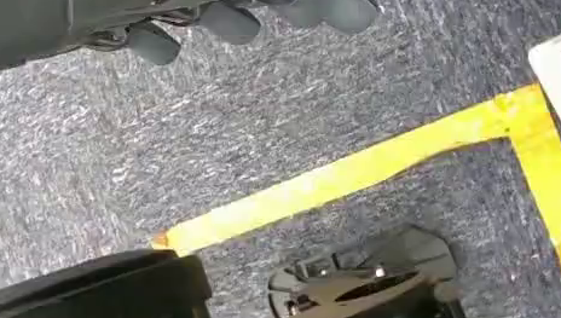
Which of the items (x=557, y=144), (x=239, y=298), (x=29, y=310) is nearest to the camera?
(x=29, y=310)

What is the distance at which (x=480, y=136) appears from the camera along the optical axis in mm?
575

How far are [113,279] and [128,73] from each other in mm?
660

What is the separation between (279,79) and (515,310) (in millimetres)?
371

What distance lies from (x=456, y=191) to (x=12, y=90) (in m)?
0.728

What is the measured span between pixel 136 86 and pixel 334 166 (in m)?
0.324

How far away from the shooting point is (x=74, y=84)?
0.803 meters

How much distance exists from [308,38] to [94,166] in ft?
1.280

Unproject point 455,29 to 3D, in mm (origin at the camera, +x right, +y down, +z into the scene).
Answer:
(188, -141, 583)

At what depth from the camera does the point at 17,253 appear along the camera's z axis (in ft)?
2.825

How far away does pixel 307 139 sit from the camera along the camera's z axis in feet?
2.141

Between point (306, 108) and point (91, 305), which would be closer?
point (91, 305)

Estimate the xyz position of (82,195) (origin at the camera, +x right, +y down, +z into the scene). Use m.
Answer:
(-0.317, 0.058, 0.802)

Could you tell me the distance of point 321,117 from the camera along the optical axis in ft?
2.112

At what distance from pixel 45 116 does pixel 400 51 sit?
577 millimetres

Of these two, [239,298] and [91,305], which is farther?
[239,298]

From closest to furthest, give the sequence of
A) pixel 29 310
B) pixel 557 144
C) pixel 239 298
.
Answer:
pixel 29 310
pixel 557 144
pixel 239 298

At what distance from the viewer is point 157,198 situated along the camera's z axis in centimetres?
74.4

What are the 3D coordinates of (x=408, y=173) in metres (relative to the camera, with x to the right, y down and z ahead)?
(0.142, 0.016, 0.606)

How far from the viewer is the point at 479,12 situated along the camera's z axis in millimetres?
572

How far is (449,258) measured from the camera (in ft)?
1.916

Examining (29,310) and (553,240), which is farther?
(553,240)

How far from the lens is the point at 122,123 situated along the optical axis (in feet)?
2.516
